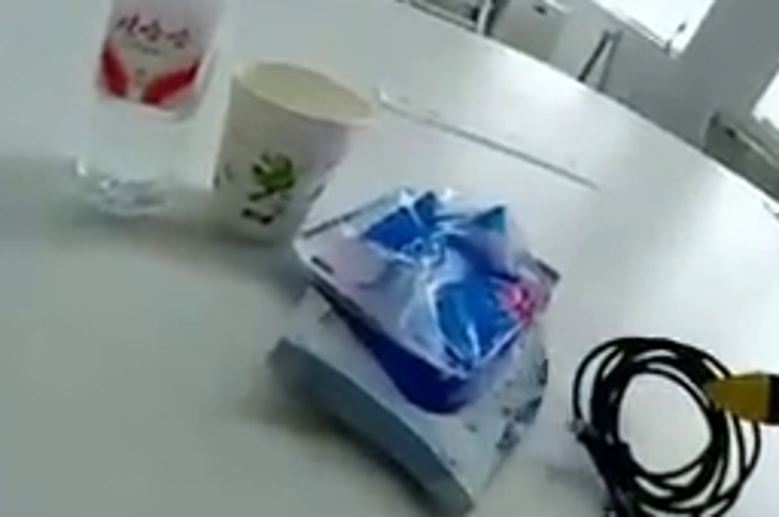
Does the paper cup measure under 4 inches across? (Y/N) Y
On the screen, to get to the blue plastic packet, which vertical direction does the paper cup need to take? down
